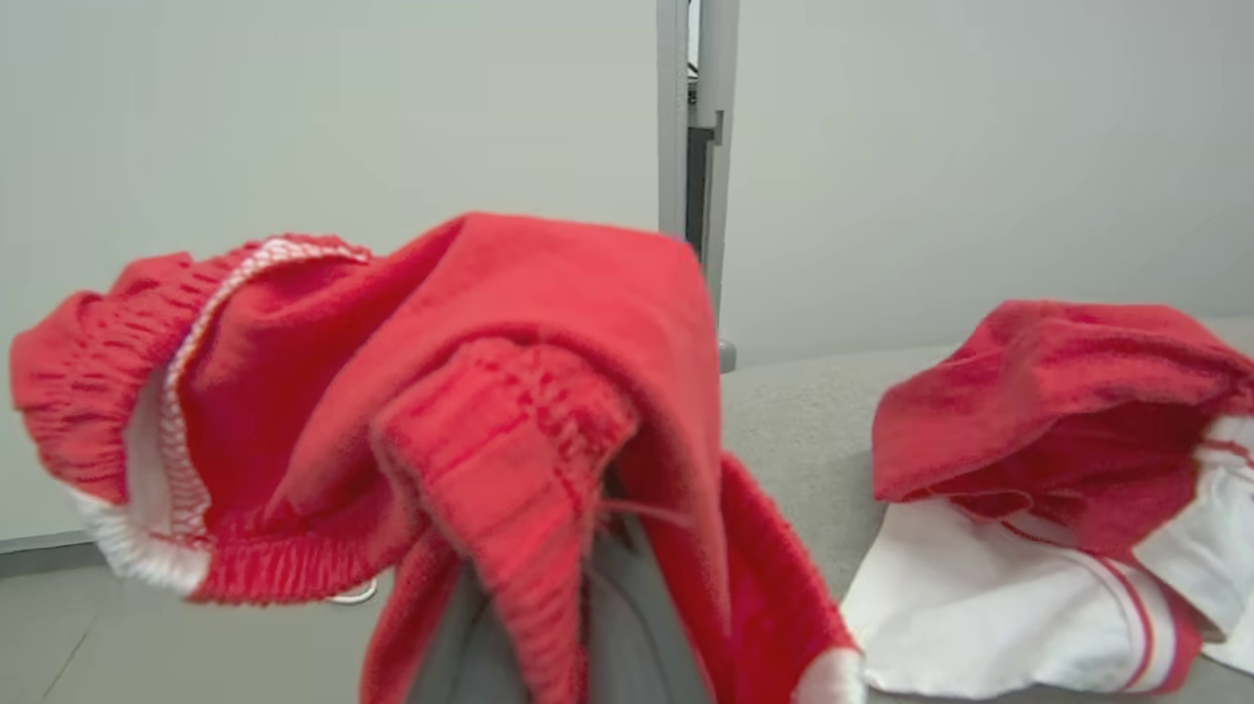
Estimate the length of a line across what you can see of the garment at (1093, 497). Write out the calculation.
Real span ≈ 13.8 cm
Endpoints: (1092, 305), (1094, 689)
Apparent span = √((1094 − 1092)² + (689 − 305)²) = 384 px
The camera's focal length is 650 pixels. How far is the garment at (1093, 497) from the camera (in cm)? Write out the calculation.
Distance from the camera = focal length × real span / apparent span = 650 × 13.8 / 384 = 23.4 cm
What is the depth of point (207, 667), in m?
0.742
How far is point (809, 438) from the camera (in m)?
0.406
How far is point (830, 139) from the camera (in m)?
0.676
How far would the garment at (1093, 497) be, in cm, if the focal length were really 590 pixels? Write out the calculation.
Distance from the camera = focal length × real span / apparent span = 590 × 13.8 / 384 = 21.2 cm
